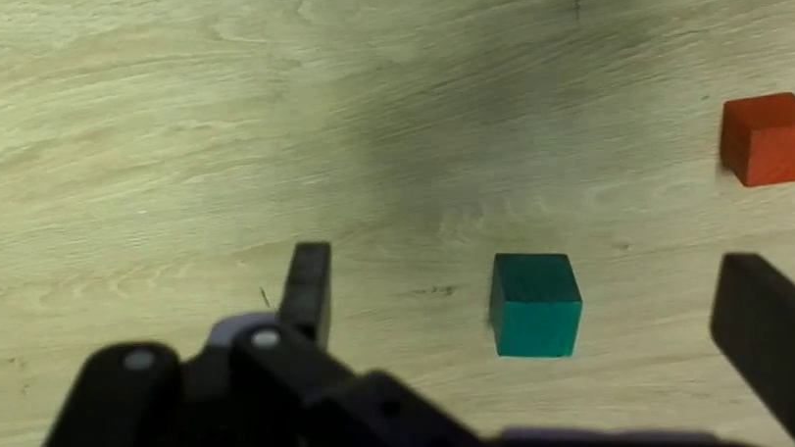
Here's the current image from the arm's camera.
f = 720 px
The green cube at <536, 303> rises 0.054 meters from the table.
